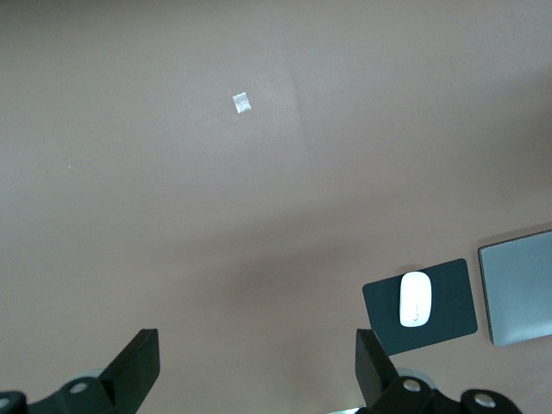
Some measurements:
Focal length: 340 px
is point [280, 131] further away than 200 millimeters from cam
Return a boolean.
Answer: True
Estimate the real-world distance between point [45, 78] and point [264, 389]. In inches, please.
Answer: Around 27.7 inches
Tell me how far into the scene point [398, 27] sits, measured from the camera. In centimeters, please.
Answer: Around 55.9 centimeters
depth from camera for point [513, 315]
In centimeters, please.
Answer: Around 65.8 centimeters
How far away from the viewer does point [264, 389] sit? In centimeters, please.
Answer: Around 67.9 centimeters
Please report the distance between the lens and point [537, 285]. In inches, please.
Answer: Around 25.5 inches
